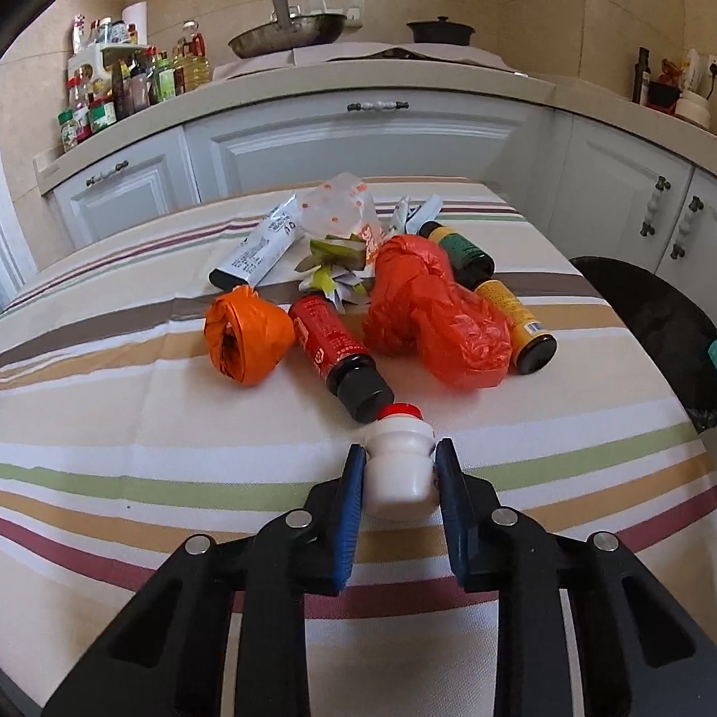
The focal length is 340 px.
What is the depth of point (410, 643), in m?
0.083
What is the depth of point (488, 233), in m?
0.266
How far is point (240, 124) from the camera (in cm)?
47.2
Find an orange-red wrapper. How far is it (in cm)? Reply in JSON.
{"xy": [250, 335], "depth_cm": 12.8}
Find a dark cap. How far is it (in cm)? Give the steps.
Position in the image: (363, 391)
Opposite edges: (345, 407), (383, 379)
Size in the image = √((383 - 345)² + (407 - 379)²) = 47 px
Real size ≈ 1.9 cm
Distance from the camera = focal length × real size / size in the image = 340 × 1.9 / 47 = 13.7 cm
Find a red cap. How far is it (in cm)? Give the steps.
Position in the image: (396, 409)
Opposite edges: (379, 411), (420, 411)
Size in the image = 420 - 379 = 41 px
Real size ≈ 1.5 cm
Distance from the camera = focal length × real size / size in the image = 340 × 1.5 / 41 = 12.4 cm
